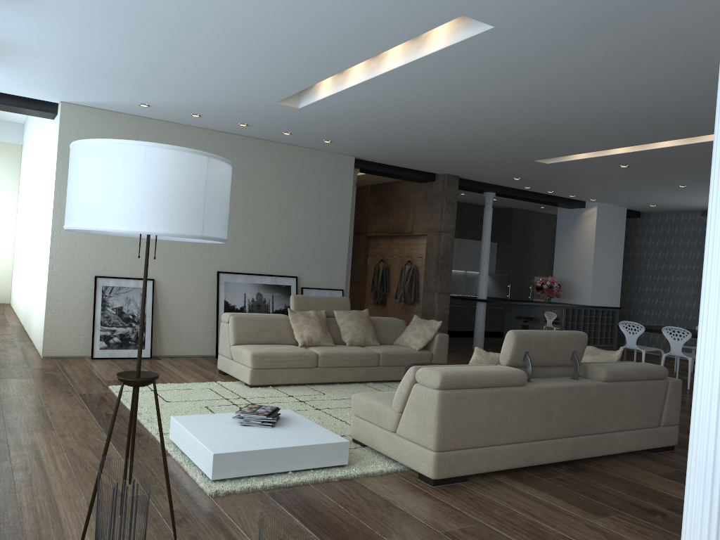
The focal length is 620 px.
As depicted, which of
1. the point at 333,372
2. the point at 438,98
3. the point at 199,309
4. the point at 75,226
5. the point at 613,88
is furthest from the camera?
the point at 199,309

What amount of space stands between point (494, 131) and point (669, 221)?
7.61 m

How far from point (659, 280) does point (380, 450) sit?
10824 mm

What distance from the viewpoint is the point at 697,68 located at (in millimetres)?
4727

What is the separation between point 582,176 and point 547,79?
4.83m

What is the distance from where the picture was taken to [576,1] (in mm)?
3762

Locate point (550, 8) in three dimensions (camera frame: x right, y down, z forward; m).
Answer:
(1.18, -1.63, 3.88)

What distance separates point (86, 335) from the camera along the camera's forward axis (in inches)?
295

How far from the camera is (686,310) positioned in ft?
41.2

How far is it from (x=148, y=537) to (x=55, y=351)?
5.23 metres

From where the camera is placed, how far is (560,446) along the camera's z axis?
4.35 metres

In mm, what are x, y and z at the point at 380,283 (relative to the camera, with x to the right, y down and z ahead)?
(392, 259, 11780)

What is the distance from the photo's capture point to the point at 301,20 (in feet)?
14.3

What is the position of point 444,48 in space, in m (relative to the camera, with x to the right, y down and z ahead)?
(0.64, -1.67, 4.69)

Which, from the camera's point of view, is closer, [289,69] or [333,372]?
[289,69]

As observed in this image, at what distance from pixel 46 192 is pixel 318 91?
405 cm

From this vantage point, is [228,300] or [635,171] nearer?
[228,300]

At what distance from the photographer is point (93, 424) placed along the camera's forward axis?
461 cm

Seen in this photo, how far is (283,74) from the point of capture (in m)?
5.64

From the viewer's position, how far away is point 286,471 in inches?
148

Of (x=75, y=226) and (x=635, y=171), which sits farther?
(x=635, y=171)

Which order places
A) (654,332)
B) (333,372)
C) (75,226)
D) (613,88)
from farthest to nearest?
(654,332) > (333,372) > (613,88) > (75,226)

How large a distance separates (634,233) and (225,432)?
39.4 ft
